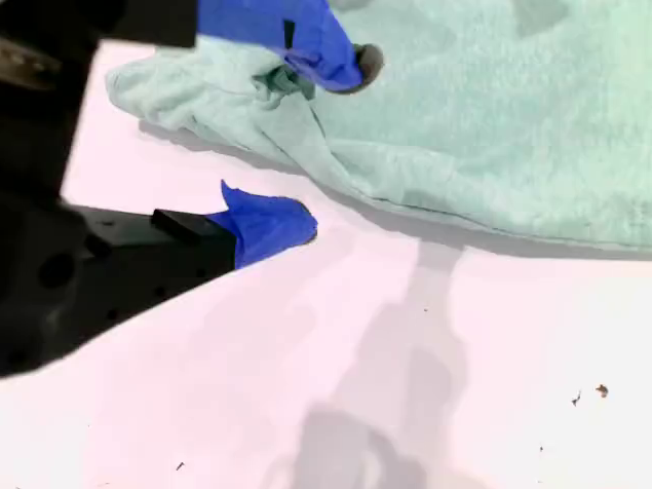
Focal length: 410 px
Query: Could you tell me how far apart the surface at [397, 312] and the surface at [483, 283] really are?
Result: I get 3.2 centimetres.
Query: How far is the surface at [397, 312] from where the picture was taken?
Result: That's 14.7 centimetres.
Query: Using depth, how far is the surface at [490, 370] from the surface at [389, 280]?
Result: Roughly 4.7 centimetres.
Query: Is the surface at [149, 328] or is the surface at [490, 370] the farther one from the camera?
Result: I'd go with the surface at [149, 328].
